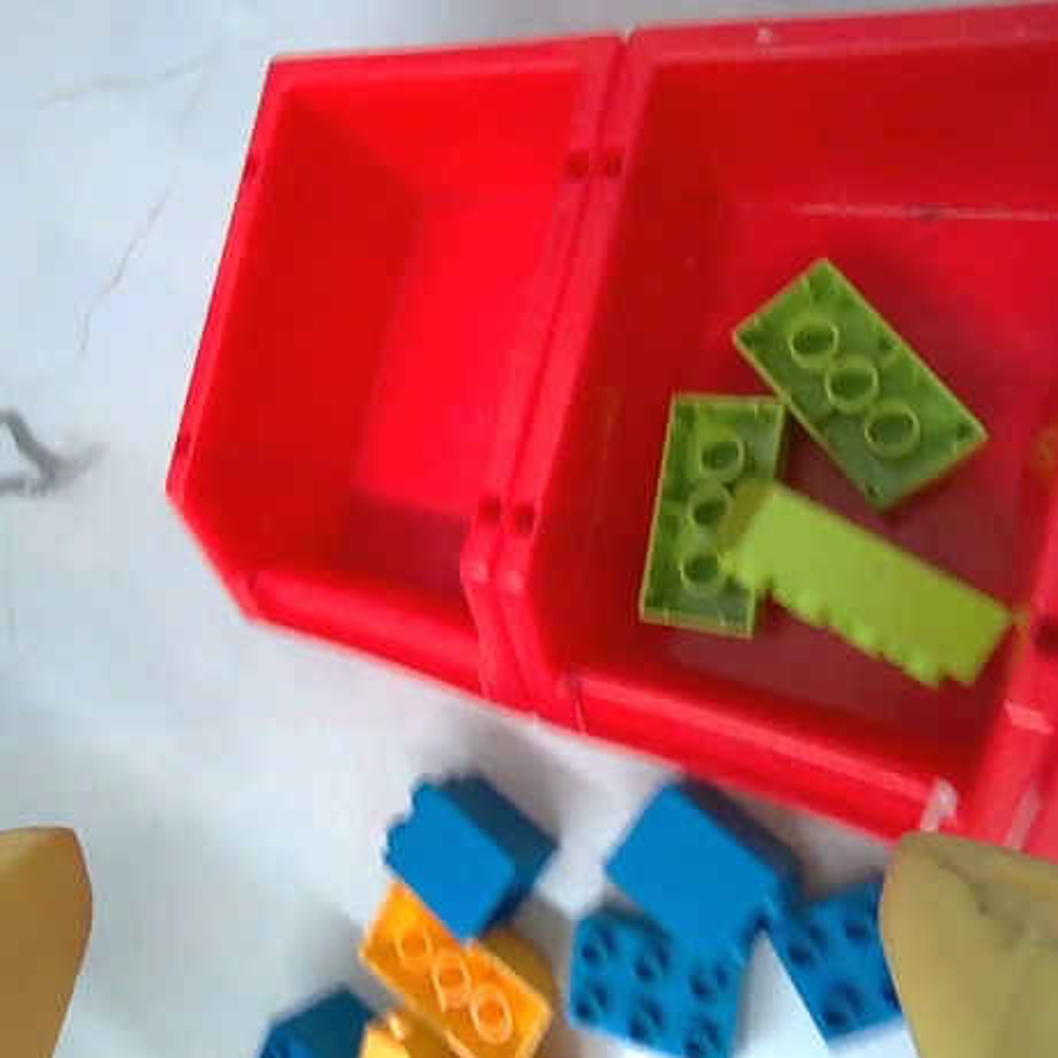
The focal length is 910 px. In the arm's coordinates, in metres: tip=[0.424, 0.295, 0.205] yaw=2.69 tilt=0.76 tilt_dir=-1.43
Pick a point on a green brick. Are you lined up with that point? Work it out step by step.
Green brick: pixel (725, 442)
Where the gripper would land, going straight down: (764, 764)
Error right in the image ≈ -0.010 m
Error up in the image ≈ 0.087 m
Image right, in the arm's axes = (cos(yaw), sin(yaw)) = (cos(2.69), sin(2.69)) = (-0.900, 0.436)
Image up, in the arm's axes = (-sin(yaw), cos(yaw)) = (-0.436, -0.900)
Move = error right · image right + error up · image up = -0.010 · (-0.900, 0.436) + 0.087 · (-0.436, -0.900) = (-0.029, -0.083) m
New position = tip + move = (0.424, 0.295) + (-0.029, -0.083) = (0.395, 0.212) m
Distance to move = √((-0.029)² + (-0.083)²) = 0.088 m
Lined up (within 0.02 m)? 0.088 ≥ 0.02, so no
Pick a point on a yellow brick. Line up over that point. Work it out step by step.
Yellow brick: pixel (486, 994)
Where the gripper would land, going straight down: (764, 764)
Error right in the image ≈ -0.089 m
Error up in the image ≈ -0.075 m
Image right, in the arm's axes = (cos(yaw), sin(yaw)) = (cos(2.69), sin(2.69)) = (-0.900, 0.436)
Image up, in the arm's axes = (-sin(yaw), cos(yaw)) = (-0.436, -0.900)
Move = error right · image right + error up · image up = -0.089 · (-0.900, 0.436) + (-0.075) · (-0.436, -0.900) = (0.113, 0.029) m
New position = tip + move = (0.424, 0.295) + (0.113, 0.029) = (0.537, 0.324) m
Distance to move = √(0.113² + 0.029²) = 0.117 m
Lined up already (within 0.02 m)? 0.117 ≥ 0.02, so no
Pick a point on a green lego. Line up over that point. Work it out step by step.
Green lego: pixel (849, 378)
Where the gripper would land, going straight down: (764, 764)
Error right in the image ≈ 0.023 m
Error up in the image ≈ 0.101 m
Image right, in the arm's axes = (cos(yaw), sin(yaw)) = (cos(2.69), sin(2.69)) = (-0.900, 0.436)
Image up, in the arm's axes = (-sin(yaw), cos(yaw)) = (-0.436, -0.900)
Move = error right · image right + error up · image up = 0.023 · (-0.900, 0.436) + 0.101 · (-0.436, -0.900) = (-0.065, -0.081) m
New position = tip + move = (0.424, 0.295) + (-0.065, -0.081) = (0.359, 0.214) m
Distance to move = √((-0.065)² + (-0.081)²) = 0.104 m
Lined up already (within 0.02 m)? 0.104 ≥ 0.02, so no
